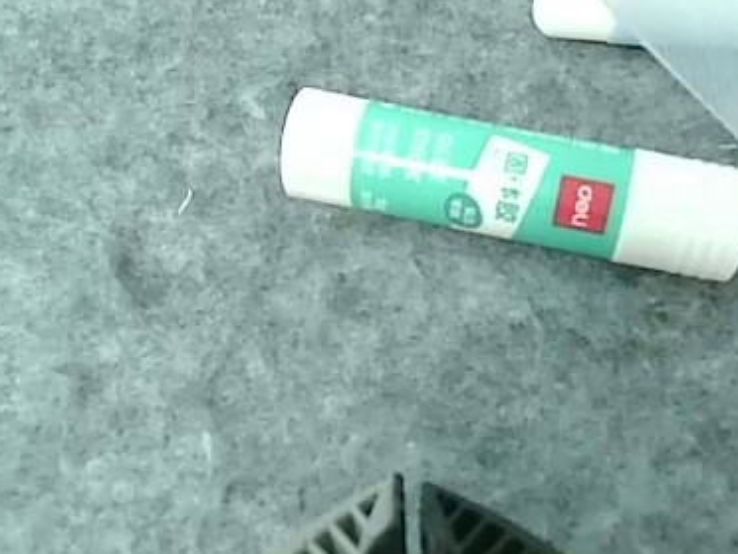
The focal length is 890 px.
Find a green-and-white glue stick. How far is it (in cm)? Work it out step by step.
Location: (631, 207)
Edge pixels: (506, 238), (526, 132)
Size in the image = √((526 - 506)² + (238 - 132)²) = 108 px
Actual size ≈ 1.8 cm
Depth = focal length · actual size / size in the image = 890 · 1.8 / 108 = 14.8 cm
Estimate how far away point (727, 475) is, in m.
0.152
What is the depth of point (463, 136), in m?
0.151
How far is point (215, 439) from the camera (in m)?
0.155
